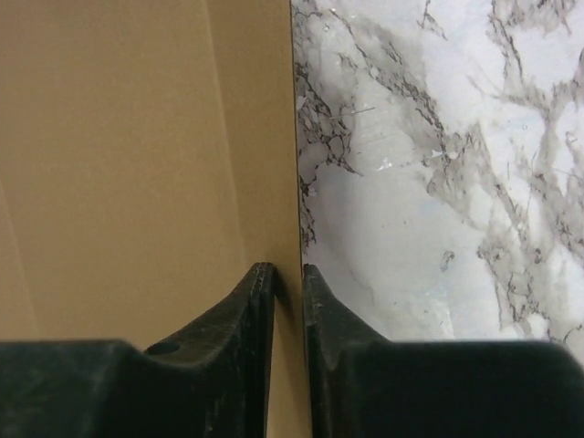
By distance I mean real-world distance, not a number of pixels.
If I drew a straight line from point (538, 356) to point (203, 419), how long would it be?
The distance is about 4.4cm.
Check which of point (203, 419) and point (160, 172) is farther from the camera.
It's point (160, 172).
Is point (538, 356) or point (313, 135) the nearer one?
It's point (538, 356).
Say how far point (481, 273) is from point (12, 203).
Around 28.8cm.
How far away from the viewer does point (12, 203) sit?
Maybe 25.2cm.
